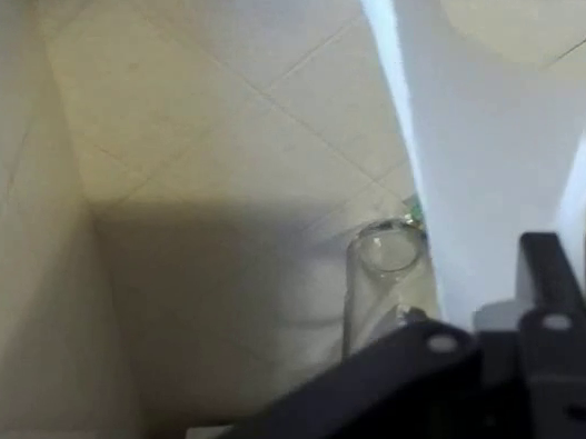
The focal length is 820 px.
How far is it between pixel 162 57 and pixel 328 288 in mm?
243

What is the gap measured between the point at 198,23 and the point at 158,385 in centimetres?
37.8

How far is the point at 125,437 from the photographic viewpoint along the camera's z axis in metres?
0.738

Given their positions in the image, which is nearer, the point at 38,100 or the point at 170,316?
the point at 38,100

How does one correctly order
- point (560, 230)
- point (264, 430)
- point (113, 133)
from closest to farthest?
point (264, 430), point (560, 230), point (113, 133)

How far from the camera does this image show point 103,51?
492 millimetres

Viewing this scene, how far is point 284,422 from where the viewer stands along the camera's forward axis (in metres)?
0.103

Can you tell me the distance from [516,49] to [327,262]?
236mm

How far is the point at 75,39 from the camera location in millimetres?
485

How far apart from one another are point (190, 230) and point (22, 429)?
0.592ft

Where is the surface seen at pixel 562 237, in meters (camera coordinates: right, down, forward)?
(0.053, 0.004, 0.155)

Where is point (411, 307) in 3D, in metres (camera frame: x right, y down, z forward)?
(0.089, 0.065, 0.599)

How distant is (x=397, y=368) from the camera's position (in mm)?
113

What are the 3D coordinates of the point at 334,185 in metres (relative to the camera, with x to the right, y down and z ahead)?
(0.030, -0.024, 0.572)

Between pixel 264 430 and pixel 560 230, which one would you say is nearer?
pixel 264 430

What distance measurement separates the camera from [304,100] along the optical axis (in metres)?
0.519

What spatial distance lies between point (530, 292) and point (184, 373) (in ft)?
2.029

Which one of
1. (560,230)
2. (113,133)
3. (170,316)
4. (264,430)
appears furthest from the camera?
(170,316)

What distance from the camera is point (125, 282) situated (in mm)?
651

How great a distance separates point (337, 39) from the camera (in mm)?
484

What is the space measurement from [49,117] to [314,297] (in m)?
0.255

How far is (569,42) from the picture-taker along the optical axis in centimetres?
46.7

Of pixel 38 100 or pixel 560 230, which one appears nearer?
pixel 560 230
